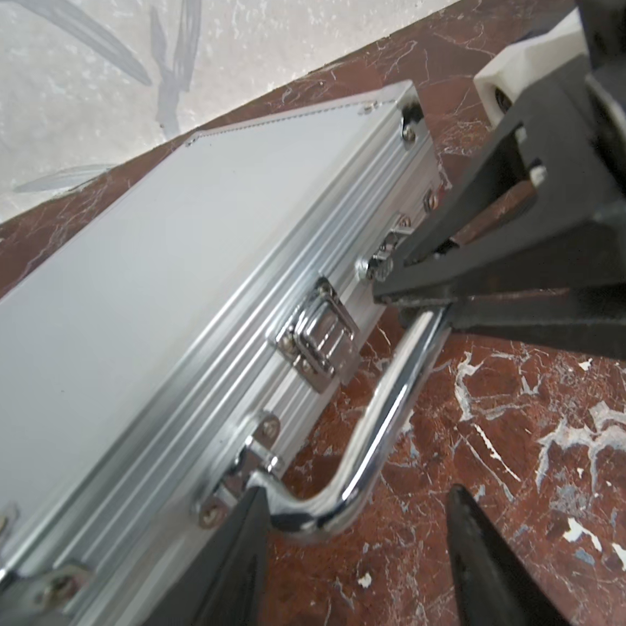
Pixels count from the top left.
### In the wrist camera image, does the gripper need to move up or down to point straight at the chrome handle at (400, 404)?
up

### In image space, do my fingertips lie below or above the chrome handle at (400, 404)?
below

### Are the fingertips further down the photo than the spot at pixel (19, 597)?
no

